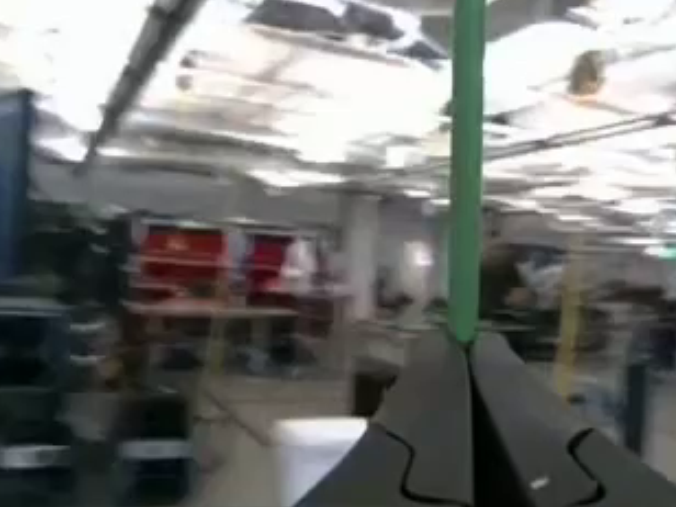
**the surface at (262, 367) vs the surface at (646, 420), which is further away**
the surface at (262, 367)

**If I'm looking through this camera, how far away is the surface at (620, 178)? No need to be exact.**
17ft

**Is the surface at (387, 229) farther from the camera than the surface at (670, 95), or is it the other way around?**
the surface at (387, 229)

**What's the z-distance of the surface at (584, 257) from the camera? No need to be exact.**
17ft

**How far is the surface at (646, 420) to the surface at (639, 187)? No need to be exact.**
8ft

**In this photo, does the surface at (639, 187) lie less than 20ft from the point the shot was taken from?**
yes

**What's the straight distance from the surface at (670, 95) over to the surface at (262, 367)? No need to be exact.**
11ft

